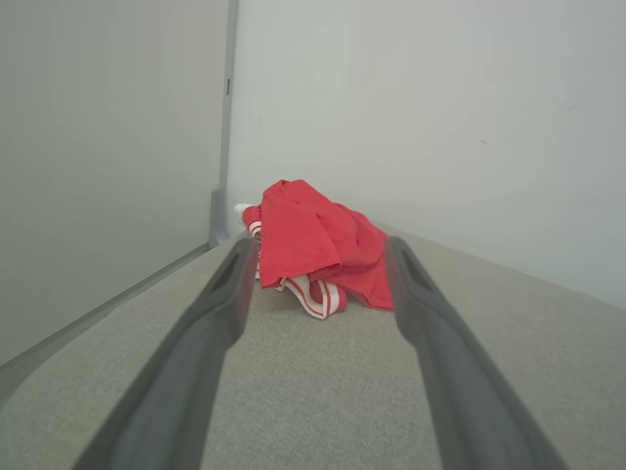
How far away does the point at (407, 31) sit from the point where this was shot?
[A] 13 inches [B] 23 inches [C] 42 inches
[B] 23 inches
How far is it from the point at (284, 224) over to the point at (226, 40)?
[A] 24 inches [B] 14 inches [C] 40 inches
[A] 24 inches
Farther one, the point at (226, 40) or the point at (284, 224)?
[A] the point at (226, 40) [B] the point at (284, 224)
[A] the point at (226, 40)
